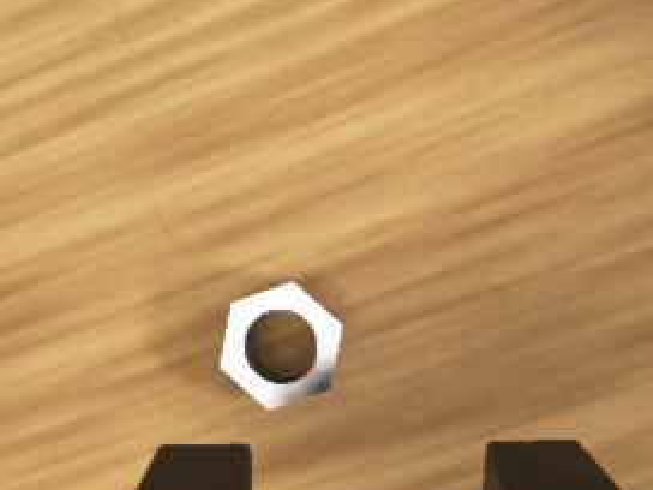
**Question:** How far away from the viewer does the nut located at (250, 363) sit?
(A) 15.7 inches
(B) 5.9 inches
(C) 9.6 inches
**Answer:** (B)

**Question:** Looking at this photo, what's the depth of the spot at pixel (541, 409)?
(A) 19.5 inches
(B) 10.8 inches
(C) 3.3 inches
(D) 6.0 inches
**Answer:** (D)

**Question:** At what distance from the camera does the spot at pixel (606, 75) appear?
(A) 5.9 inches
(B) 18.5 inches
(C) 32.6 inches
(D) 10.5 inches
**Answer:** (A)

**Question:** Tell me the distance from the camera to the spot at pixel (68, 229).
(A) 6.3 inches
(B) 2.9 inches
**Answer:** (A)

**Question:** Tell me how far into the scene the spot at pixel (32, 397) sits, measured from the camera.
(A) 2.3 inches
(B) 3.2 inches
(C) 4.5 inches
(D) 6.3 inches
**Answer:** (D)

